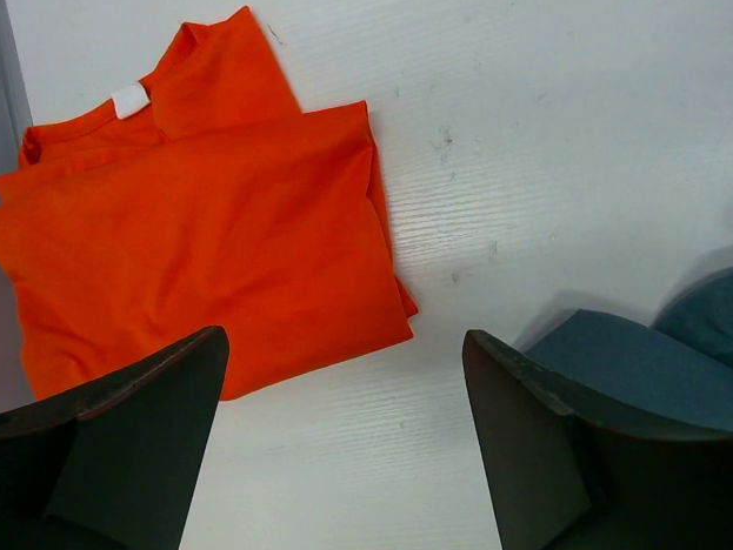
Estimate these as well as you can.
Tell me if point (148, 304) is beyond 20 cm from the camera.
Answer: yep
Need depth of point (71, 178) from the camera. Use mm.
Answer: 290 mm
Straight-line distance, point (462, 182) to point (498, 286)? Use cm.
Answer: 6.7 cm
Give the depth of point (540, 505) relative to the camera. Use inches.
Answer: 3.4 in
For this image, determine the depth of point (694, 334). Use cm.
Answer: 25.3 cm
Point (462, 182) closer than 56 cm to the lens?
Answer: yep
